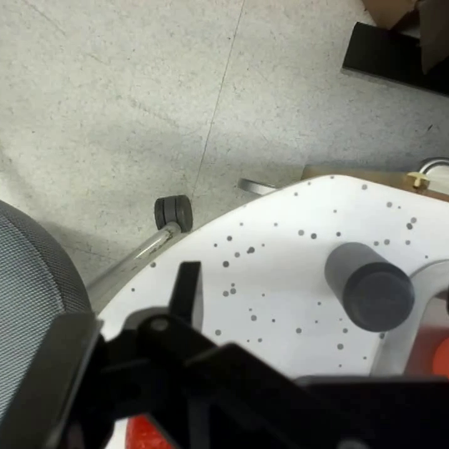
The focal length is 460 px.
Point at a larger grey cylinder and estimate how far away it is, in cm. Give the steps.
Pixel: (371, 285)
Endpoints: (347, 315), (386, 261)
Span in the image = √((386 - 347)² + (315 - 261)²) = 67 px
True span ≈ 2.5 cm
Distance = focal length × true span / span in the image = 460 × 2.5 / 67 = 17.2 cm
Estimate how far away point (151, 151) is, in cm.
78.6
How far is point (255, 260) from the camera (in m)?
0.233
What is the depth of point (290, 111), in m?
0.757
